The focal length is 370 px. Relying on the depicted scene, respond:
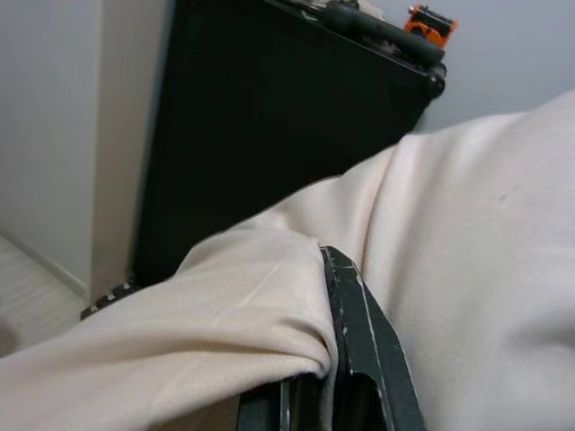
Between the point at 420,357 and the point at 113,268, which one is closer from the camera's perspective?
the point at 420,357

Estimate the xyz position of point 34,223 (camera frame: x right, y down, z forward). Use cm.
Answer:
(-60.8, 2.1, 87.6)

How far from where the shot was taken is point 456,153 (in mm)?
119

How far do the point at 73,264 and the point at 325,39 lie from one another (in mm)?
766

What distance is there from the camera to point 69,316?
2.977 feet

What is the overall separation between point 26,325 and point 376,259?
1028mm

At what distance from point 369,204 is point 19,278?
108.4 centimetres

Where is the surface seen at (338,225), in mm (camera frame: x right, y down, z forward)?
(16, 4, 122)

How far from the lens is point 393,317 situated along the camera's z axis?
8.8cm

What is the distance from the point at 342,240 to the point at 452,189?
1.68 inches

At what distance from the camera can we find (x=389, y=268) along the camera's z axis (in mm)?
101

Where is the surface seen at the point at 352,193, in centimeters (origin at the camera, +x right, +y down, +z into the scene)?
(2.2, -0.7, 13.2)

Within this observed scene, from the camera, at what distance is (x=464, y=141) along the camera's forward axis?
120 millimetres

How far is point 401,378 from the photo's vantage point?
0.064 m

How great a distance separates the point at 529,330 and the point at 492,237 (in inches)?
1.49

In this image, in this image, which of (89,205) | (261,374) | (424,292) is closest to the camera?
(261,374)

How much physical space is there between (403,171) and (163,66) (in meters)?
0.721

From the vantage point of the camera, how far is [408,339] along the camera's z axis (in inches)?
3.22

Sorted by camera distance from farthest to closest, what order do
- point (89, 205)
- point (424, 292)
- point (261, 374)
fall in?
point (89, 205)
point (424, 292)
point (261, 374)

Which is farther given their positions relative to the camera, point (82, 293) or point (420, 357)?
point (82, 293)

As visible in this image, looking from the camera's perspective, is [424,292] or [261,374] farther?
[424,292]

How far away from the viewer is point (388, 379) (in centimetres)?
6.3

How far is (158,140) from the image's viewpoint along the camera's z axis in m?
0.804
